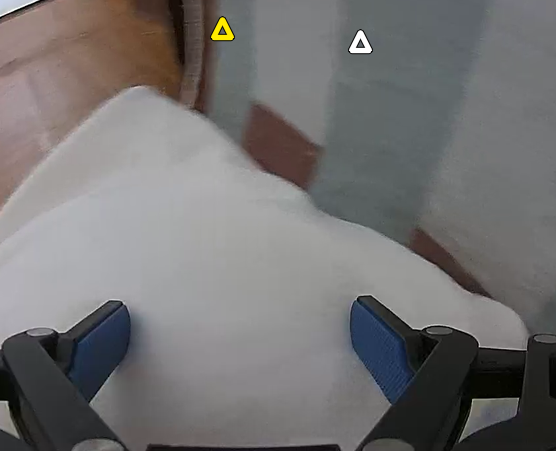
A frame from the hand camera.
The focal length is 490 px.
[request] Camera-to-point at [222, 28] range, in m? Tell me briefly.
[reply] The point at [222, 28] lies at roughly 0.248m from the camera.
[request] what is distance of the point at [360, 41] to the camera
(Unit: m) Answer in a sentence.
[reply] Along the camera's viewing axis, the point at [360, 41] is 0.178m out.
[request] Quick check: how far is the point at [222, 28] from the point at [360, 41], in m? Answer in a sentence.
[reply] Taking depth into account, the point at [222, 28] and the point at [360, 41] are 0.100m apart.
